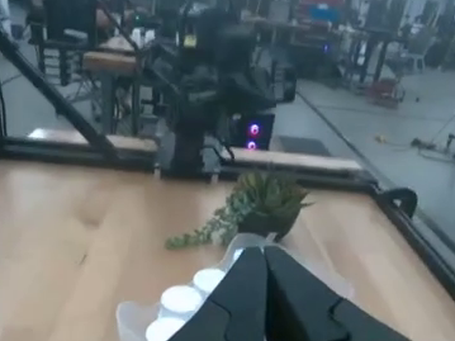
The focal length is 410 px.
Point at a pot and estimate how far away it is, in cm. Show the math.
Pixel: (260, 223)
Opposite edges: (237, 228), (293, 225)
Size in pixels = √((293 − 237)² + (228 − 225)²) = 56 px
Real size ≈ 7.8 cm
Depth = focal length × real size ÷ size in pixels = 410 × 7.8 ÷ 56 = 57.1 cm
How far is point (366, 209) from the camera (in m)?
0.758
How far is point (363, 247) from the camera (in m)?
0.630
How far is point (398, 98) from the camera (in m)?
4.957
